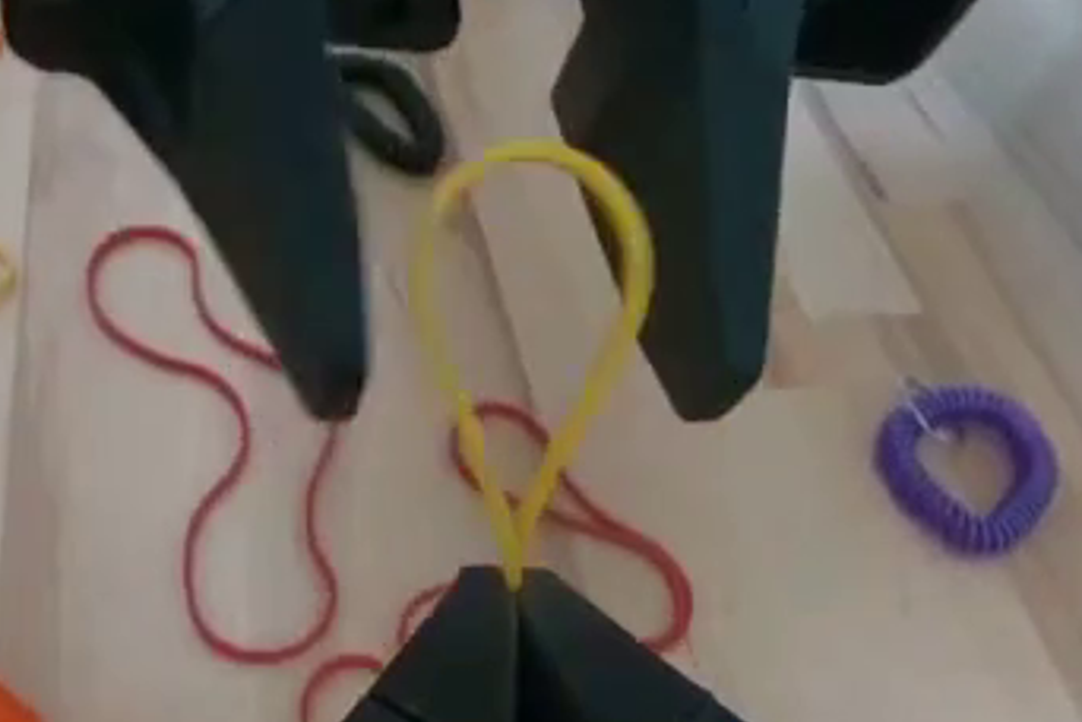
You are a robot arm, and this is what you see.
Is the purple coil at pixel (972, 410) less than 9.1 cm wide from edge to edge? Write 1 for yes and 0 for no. 1
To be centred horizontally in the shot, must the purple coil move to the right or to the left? left
